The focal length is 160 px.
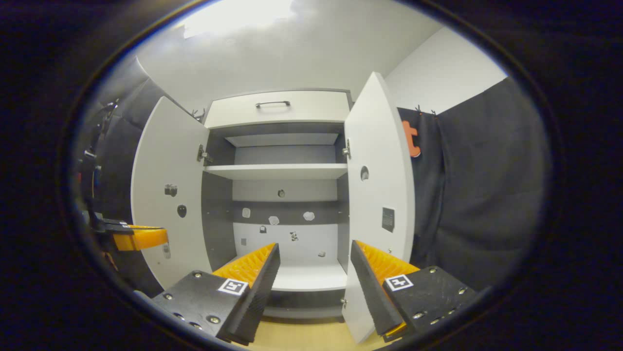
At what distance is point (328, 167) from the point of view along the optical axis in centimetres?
41.9

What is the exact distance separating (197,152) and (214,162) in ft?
0.352

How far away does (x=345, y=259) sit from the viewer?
0.534 metres

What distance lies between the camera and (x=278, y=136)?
532 mm

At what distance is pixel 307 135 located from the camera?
538 millimetres

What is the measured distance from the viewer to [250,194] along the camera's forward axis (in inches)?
25.23

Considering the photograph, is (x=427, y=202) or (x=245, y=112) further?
(x=427, y=202)

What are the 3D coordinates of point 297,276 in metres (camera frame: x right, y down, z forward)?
(-0.062, 0.444, 0.521)

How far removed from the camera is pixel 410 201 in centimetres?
18.0

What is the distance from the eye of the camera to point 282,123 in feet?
1.364

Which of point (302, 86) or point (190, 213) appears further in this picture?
point (302, 86)

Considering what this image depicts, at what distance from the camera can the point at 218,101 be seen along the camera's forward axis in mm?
402

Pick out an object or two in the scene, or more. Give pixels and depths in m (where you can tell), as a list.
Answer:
- shoe cabinet (282, 105): 0.412 m
- floor (302, 336)

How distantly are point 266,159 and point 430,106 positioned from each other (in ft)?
4.510

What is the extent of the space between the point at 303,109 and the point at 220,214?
50.9cm

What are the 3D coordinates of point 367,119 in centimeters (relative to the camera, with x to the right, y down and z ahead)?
(11.3, -14.3, 29.1)

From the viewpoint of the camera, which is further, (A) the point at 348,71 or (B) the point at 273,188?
(A) the point at 348,71

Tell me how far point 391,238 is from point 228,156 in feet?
2.052
